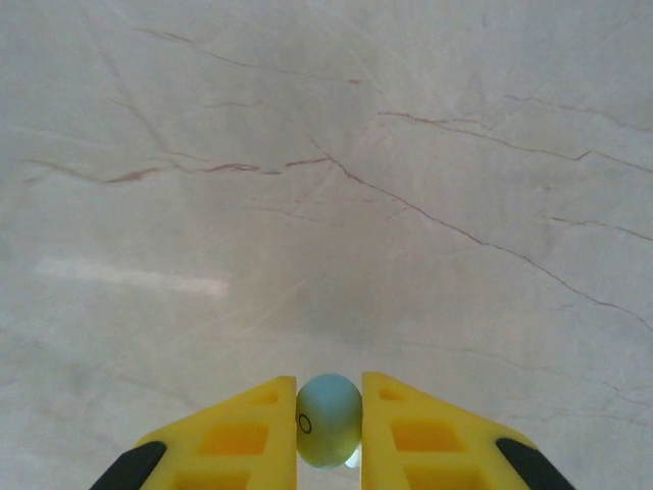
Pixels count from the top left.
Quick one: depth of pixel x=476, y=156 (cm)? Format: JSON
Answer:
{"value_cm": 9}
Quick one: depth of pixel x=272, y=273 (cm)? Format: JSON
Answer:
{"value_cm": 10}
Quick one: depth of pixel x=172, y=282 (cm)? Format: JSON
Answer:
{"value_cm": 10}
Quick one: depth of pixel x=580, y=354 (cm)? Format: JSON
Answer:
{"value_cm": 12}
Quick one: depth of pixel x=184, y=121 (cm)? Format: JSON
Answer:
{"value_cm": 9}
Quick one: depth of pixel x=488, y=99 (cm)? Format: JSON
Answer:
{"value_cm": 9}
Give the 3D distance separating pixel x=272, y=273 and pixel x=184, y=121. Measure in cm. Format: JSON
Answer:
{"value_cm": 4}
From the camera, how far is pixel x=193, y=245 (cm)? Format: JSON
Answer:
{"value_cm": 10}
